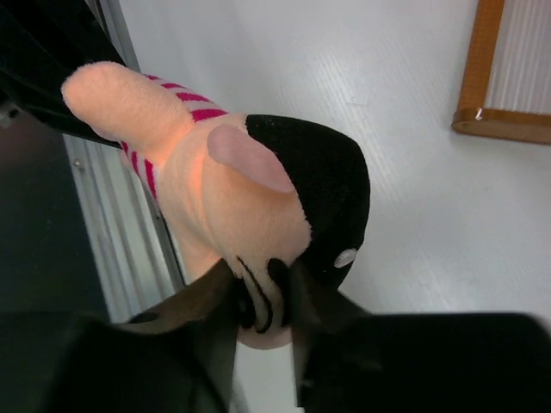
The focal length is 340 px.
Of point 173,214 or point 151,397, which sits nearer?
point 151,397

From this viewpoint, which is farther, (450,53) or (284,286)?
(450,53)

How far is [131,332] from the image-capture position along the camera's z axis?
4.1 cm

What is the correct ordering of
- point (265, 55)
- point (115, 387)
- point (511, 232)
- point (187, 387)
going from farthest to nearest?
point (265, 55) → point (511, 232) → point (187, 387) → point (115, 387)

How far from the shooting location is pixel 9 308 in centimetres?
43.2

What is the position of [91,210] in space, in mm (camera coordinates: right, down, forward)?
(-227, 1, 414)

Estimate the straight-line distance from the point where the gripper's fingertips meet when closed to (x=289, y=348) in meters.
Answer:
0.22

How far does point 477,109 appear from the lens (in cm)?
27.5

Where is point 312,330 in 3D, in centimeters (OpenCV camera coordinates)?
(0.7, 2.2, 6.3)

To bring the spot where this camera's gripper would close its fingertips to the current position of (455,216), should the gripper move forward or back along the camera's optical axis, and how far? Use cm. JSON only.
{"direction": "forward", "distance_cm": 15.4}

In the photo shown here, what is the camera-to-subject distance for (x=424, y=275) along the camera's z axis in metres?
0.30

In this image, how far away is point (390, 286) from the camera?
312 millimetres

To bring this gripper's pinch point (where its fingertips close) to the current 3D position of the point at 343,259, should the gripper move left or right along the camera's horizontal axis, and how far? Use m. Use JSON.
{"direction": "right", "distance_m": 0.033}

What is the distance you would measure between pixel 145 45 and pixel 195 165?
372mm

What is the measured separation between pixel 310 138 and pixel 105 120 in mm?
84

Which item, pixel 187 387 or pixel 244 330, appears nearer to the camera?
pixel 187 387

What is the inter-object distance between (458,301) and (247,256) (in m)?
0.25

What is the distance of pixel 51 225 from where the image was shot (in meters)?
0.43

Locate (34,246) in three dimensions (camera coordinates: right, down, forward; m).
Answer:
(-0.313, 0.048, 0.432)

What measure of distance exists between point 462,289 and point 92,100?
30.8cm

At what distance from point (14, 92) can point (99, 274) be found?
0.28 m

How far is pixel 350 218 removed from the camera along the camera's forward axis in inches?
5.39

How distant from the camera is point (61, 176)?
1.418 ft

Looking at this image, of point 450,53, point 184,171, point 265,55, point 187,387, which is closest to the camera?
point 187,387

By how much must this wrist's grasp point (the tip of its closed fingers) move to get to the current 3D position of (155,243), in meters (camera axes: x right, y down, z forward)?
(-0.133, 0.020, 0.237)

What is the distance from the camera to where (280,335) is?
146 millimetres

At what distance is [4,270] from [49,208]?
10.5 centimetres
